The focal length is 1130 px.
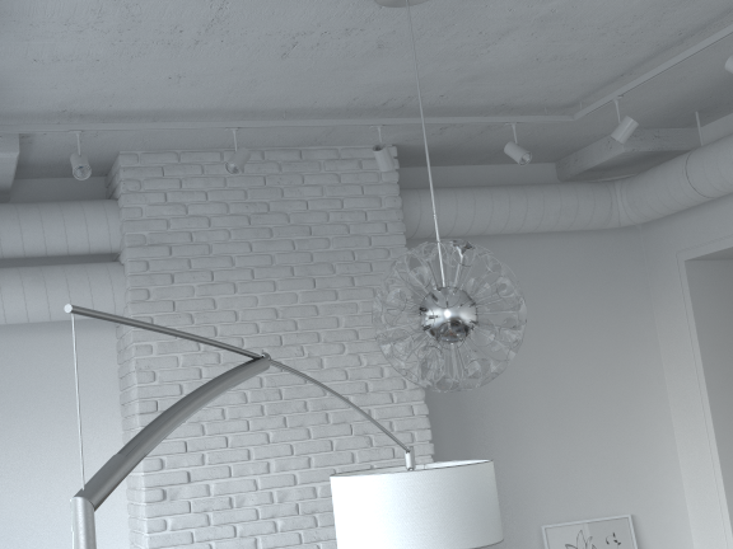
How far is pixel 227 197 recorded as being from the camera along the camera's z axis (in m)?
6.33

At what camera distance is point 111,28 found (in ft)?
14.3

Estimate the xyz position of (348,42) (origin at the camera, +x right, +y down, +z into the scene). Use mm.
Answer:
(-79, -1009, 4861)

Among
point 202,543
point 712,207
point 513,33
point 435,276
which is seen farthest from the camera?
point 712,207

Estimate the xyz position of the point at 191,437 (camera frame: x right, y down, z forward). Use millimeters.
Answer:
(-938, 873, 6054)

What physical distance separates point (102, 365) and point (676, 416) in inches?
149

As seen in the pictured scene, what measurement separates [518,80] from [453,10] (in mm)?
1193

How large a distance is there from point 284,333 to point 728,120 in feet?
9.91

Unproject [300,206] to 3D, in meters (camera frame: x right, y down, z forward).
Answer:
(-0.38, -0.39, 6.47)

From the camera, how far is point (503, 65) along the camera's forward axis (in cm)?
547

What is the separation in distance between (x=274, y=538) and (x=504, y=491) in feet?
5.83

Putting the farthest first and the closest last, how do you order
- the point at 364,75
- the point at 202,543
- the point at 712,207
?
the point at 712,207 > the point at 202,543 > the point at 364,75

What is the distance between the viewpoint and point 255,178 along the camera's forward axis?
6402 mm

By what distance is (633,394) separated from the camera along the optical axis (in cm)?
770

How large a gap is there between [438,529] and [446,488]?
0.10m

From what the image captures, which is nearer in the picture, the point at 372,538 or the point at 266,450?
the point at 372,538

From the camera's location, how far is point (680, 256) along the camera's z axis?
24.8 feet

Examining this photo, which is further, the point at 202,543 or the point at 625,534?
the point at 625,534

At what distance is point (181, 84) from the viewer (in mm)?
5148

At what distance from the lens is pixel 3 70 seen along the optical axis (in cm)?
467

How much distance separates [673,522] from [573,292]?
5.27 ft

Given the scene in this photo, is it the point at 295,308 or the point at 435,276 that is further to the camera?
the point at 295,308

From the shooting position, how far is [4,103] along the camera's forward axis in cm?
510
